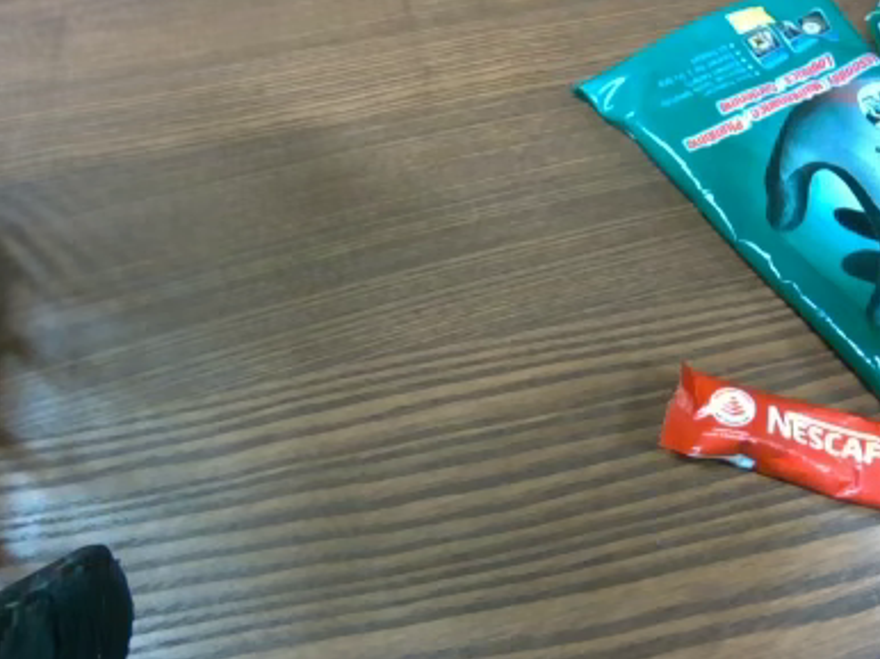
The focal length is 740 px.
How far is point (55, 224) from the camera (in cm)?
29.3
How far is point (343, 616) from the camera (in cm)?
22.4
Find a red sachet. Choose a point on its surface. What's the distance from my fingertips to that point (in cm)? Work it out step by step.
Where the fingertips would meet: pixel (506, 585), depth ≈ 9.5 cm
Red sachet: pixel (858, 459), depth ≈ 24.4 cm
Forward = object depth - fingertip depth = 24.4 - 9.5 = 14.9 cm
Right of the fingertips ≈ 11.5 cm
Down from the fingertips ≈ 1.1 cm
Straight-line distance = √(forward² + right² + down²) = √(14.9² + 11.5² + 1.1²) = 18.9 cm
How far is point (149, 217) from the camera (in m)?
0.30
